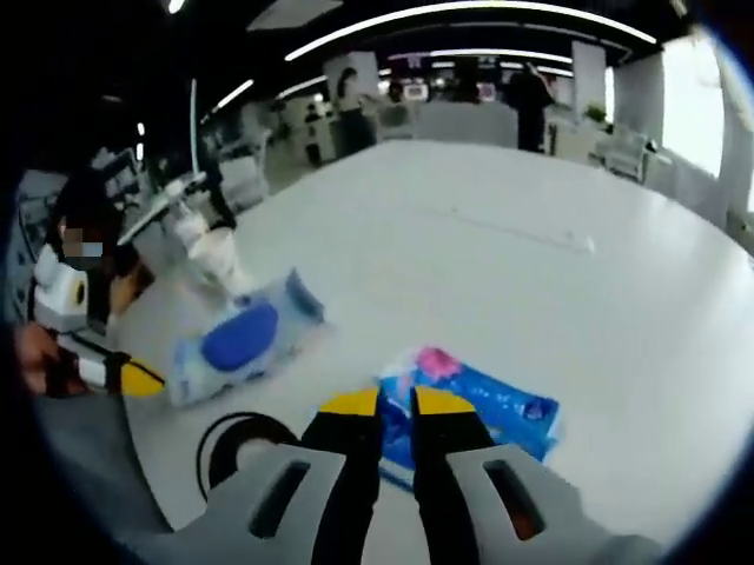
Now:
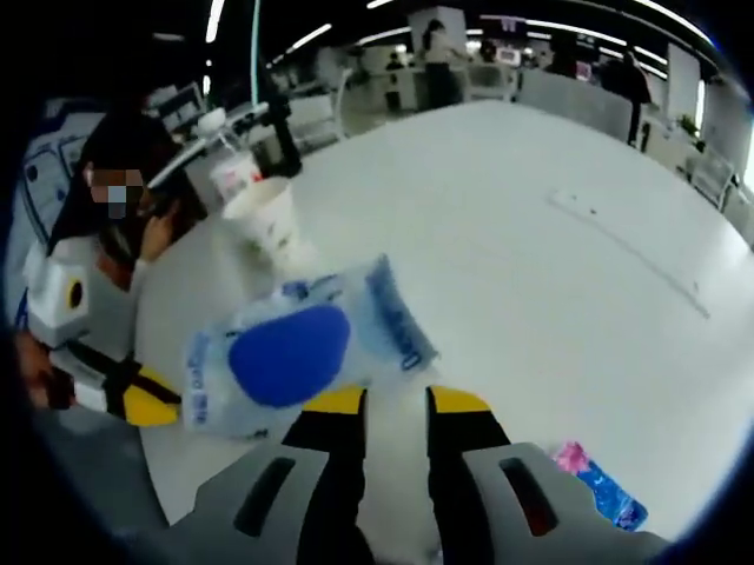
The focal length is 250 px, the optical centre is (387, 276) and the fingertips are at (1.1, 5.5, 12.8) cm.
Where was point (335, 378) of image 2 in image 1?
[270, 345]
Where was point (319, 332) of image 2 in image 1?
[259, 321]
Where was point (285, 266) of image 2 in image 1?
[233, 289]
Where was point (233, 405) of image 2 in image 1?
[207, 380]
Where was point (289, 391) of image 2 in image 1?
[243, 358]
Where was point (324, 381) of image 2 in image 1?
[264, 348]
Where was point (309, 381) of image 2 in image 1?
[254, 350]
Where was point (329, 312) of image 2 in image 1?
[264, 308]
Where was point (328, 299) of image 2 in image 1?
[262, 300]
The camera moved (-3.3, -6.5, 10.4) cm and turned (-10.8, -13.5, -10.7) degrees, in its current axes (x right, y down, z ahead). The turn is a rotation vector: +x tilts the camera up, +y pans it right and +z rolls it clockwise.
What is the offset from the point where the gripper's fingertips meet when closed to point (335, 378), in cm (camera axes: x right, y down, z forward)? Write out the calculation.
In image 1: (270, 345)
Lens distortion: large, but it mostly cancels out here
With the camera's turn undone = (270, 345) rotated by (10.8, 13.5, 10.7) degrees = (332, 278)
Parallax in y = 278 - 378 = -100 px
Pixels from centre = 278 - 276 = 2 px
Depth = (focal length * move down - pixels from centre * move ahead) / parallax = (250 * (-6.5) - 2 * 10.4) / (-100) = (-1625 - 20.8) / (-100) = -1645.8 / (-100) = 16.5 cm
Right of the camera ≈ -3.7 cm
Down from the camera ≈ 7.2 cm
From the fingertips = (right, down, depth) - fingertips = (-3.7, 7.2, 16.5) - (1.1, 5.5, 12.8) = (-4.8, 1.7, 3.7) cm
Is that point where the fingertips would close? no
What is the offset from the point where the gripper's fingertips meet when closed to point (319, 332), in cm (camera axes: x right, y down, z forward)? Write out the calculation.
In image 1: (259, 321)
Lens distortion: large, but it mostly cancels out here
With the camera's turn undone = (259, 321) rotated by (10.8, 13.5, 10.7) degrees = (326, 255)
Parallax in y = 255 - 332 = -77 px
Pixels from centre = 255 - 276 = -21 px
Depth = (focal length * move down - pixels from centre * move ahead) / parallax = (250 * (-6.5) - (-21) * 10.4) / (-77) = (-1625 - (-218.4)) / (-77) = -1406.6 / (-77) = 18.3 cm
Right of the camera ≈ -5.2 cm
Down from the camera ≈ 4.3 cm
From the fingertips = (right, down, depth) - fingertips = (-5.2, 4.3, 18.3) - (1.1, 5.5, 12.8) = (-6.3, -1.2, 5.5) cm
Is that point where the fingertips would close? no
